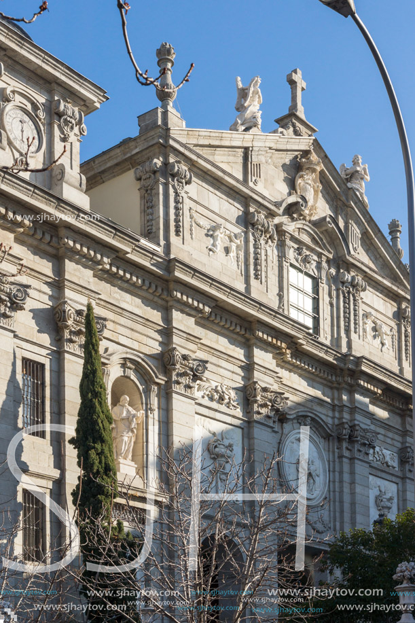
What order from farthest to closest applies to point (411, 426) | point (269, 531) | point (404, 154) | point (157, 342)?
point (411, 426) > point (157, 342) > point (269, 531) > point (404, 154)

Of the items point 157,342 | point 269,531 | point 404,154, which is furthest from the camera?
point 157,342

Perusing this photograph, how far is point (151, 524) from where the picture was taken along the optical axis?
25781 mm

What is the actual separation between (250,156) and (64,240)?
9343 mm

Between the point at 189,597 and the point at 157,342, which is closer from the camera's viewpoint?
the point at 189,597

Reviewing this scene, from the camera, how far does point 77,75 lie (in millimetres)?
27281

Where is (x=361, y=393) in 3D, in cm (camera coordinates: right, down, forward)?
(486, 257, 3609)

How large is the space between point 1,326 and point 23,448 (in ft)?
8.56

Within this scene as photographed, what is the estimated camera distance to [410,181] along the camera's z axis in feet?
55.8

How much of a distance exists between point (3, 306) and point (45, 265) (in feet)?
6.06

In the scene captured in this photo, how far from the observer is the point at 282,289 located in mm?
33719

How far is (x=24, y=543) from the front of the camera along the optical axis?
77.3 feet

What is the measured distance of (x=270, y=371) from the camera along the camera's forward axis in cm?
3206

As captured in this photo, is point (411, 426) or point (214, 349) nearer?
point (214, 349)

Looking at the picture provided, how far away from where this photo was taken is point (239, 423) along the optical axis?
30.7 m

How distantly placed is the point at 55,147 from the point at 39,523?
28.8 ft

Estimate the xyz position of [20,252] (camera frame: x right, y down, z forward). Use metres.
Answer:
(-4.14, -1.31, 25.31)

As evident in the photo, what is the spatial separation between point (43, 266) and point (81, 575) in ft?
28.1

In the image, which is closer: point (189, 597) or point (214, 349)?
point (189, 597)

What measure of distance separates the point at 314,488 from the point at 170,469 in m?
11.0

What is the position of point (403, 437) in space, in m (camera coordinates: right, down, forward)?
(6.56, 4.22, 38.41)

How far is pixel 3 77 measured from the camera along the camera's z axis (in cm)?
2594

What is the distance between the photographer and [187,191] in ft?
101
